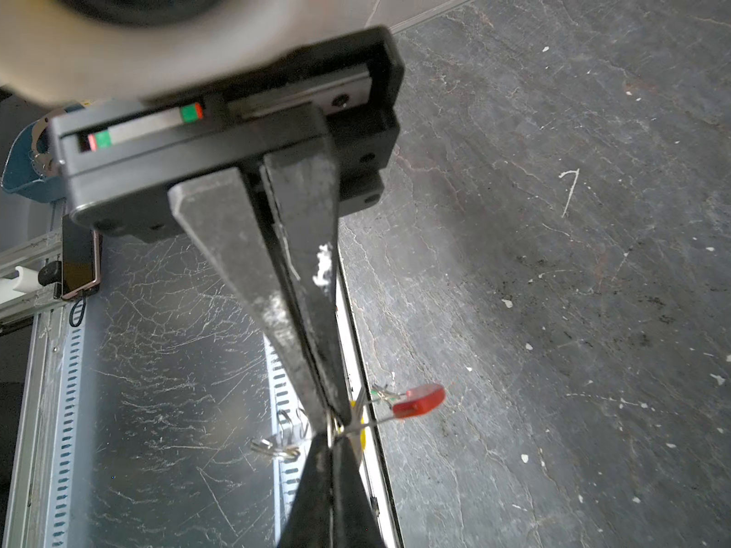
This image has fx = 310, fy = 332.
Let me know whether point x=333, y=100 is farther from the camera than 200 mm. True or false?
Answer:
false
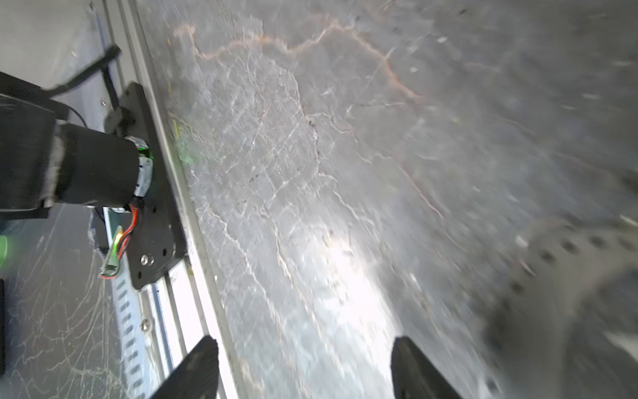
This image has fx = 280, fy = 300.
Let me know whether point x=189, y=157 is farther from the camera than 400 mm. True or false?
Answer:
false
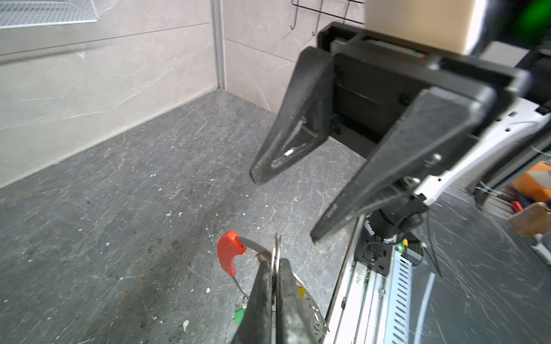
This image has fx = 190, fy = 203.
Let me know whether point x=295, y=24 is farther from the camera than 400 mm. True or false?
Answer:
true
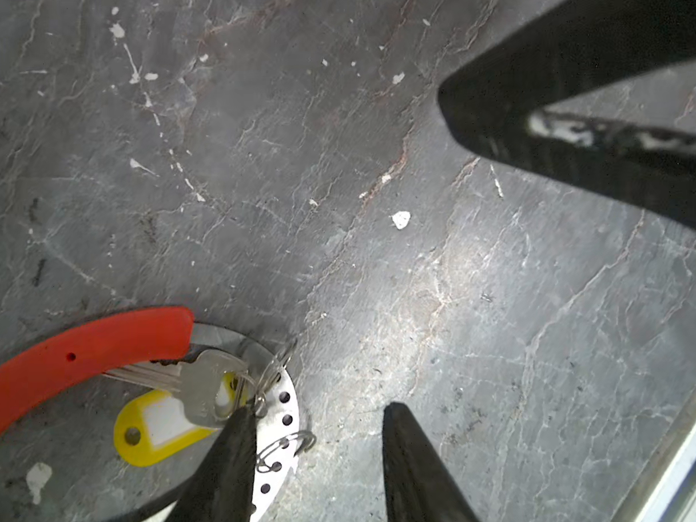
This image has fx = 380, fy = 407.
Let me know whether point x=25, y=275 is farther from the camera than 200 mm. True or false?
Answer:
false
